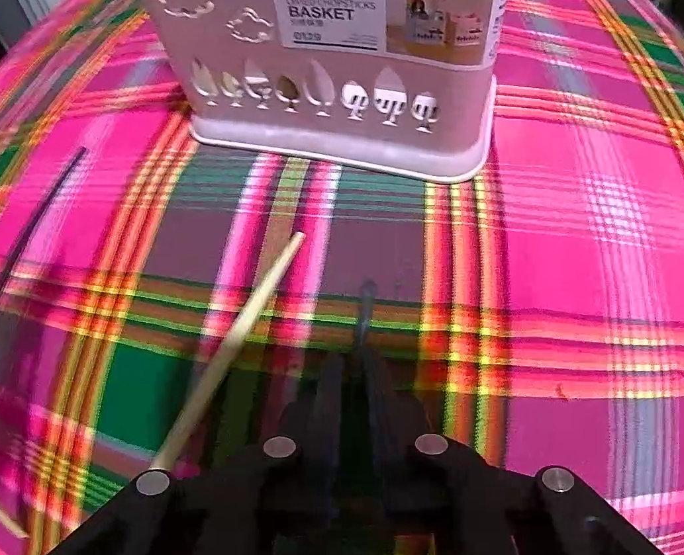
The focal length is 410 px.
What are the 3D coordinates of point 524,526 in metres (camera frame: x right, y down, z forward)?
(0.035, 0.049, 0.062)

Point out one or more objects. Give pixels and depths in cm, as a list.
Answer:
- loose chopstick [240,337]: 13.8 cm
- thin dark stick [367,310]: 13.9 cm

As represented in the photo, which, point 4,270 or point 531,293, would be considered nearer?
point 531,293

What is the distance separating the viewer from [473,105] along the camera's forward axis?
0.13m

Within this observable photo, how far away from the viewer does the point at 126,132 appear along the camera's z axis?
0.659 feet

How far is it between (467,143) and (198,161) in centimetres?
12.2

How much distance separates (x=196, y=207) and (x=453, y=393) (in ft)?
0.42

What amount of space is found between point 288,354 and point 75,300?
10.3 cm

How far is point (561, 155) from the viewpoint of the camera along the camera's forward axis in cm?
16.3

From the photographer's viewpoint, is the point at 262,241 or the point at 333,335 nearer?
the point at 333,335

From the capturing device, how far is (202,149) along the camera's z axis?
18.5 centimetres

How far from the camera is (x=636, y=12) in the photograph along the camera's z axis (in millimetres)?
241

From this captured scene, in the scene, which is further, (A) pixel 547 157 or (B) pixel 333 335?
(A) pixel 547 157

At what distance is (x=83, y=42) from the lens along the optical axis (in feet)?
0.94

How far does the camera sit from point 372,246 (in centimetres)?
15.0

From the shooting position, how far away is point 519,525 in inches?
2.46

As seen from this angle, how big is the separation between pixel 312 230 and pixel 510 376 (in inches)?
3.53

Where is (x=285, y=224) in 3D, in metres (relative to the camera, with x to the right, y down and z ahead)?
(-0.022, -0.021, 0.159)
